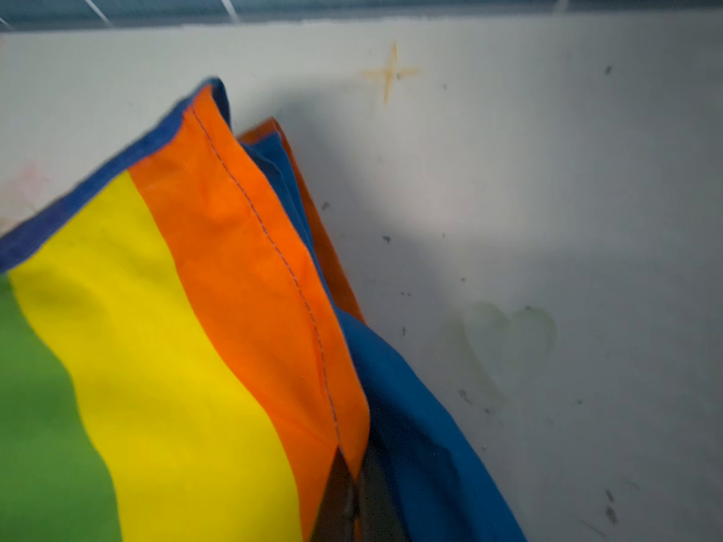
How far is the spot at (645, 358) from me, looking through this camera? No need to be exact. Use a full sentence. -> In camera coordinates, the spot at (645, 358) has a depth of 11 centimetres.
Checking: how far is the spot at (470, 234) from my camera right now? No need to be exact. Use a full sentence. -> The distance from the camera to the spot at (470, 234) is 13 centimetres.
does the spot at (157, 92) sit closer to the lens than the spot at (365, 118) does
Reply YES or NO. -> NO
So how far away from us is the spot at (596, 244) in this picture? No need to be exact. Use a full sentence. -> The spot at (596, 244) lies at roughly 12 centimetres from the camera.
